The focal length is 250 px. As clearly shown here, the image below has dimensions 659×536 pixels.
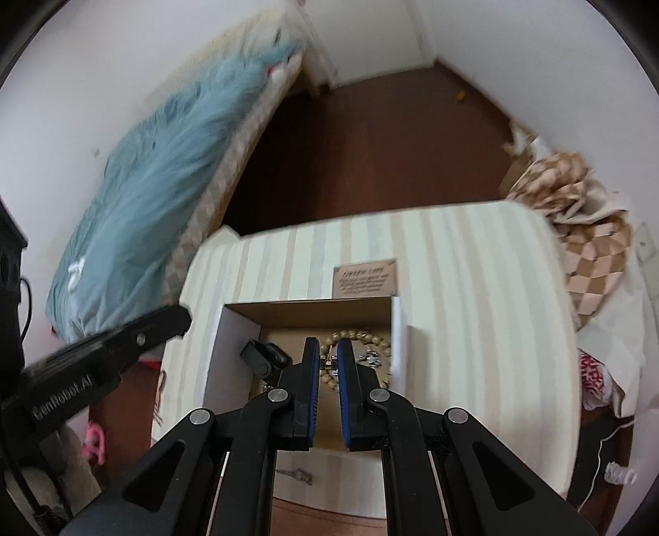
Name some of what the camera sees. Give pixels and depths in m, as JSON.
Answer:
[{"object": "small silver trinket", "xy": [371, 359], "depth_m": 0.235}]

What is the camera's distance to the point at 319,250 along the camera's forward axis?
0.325m

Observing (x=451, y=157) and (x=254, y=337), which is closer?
(x=254, y=337)

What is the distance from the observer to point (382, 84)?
4.800 ft

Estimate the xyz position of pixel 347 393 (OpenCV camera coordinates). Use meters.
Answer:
(0.007, 0.040, 0.083)

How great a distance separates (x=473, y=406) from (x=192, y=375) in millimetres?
355

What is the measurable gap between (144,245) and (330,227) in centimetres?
35.7

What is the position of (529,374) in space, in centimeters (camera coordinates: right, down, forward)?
(18.7, 8.8, 16.7)

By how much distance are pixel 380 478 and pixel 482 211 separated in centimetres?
31.2

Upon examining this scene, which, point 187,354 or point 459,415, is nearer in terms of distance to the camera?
point 459,415

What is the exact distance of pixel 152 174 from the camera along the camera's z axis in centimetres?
48.2

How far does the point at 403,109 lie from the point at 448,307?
1.451 metres

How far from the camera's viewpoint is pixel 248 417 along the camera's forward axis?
66 millimetres

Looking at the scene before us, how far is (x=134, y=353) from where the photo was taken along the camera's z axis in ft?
0.323

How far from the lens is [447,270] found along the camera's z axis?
248 mm

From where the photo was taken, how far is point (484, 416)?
17.0 cm

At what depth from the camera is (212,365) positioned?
0.224m

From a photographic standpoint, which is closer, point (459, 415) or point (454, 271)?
point (459, 415)
